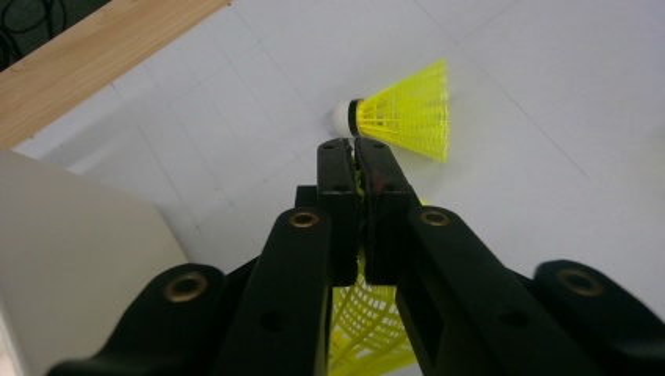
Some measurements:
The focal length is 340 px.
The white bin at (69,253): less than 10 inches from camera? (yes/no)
yes
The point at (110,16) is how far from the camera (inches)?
approximately 13 inches
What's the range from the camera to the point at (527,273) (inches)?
approximately 9 inches
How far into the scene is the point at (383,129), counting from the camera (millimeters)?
approximately 222 millimeters
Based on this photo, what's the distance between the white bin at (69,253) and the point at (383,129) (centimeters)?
approximately 18 centimeters
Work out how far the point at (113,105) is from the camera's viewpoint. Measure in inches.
approximately 11 inches
